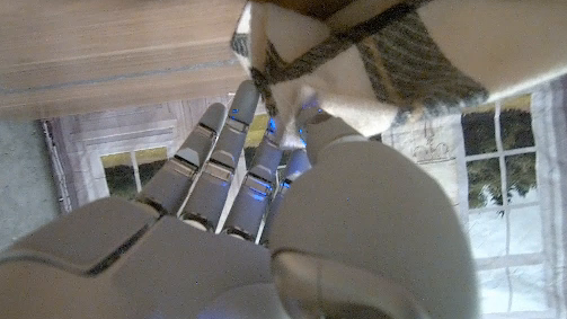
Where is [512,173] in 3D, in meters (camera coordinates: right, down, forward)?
(0.552, 0.033, 0.672)

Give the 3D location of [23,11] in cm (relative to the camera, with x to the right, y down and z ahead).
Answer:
(-18.3, -9.6, 16.3)

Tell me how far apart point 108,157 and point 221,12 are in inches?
21.84

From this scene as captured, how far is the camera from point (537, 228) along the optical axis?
0.679 metres

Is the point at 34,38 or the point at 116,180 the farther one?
the point at 116,180

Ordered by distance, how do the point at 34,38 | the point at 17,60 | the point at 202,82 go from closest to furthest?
the point at 34,38 < the point at 17,60 < the point at 202,82

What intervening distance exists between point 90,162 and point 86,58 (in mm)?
444

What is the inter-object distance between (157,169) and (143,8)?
0.491 metres

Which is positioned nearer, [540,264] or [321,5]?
[321,5]

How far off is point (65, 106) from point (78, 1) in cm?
43.1

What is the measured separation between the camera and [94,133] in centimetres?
58.2

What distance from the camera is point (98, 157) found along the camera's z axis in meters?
0.589

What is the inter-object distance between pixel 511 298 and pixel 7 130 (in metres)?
1.285

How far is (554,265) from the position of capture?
2.251ft

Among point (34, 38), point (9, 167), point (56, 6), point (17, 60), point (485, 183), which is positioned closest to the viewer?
point (56, 6)

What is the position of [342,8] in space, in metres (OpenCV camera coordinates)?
(0.048, -0.116, 0.223)

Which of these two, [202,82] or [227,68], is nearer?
[227,68]

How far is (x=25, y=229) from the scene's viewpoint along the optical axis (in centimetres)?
53.1

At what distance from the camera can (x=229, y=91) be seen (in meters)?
0.558

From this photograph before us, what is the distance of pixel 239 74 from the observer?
417 millimetres

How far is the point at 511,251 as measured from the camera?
2.225 feet

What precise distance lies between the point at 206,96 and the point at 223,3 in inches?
15.65

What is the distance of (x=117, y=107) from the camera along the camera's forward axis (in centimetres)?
55.7
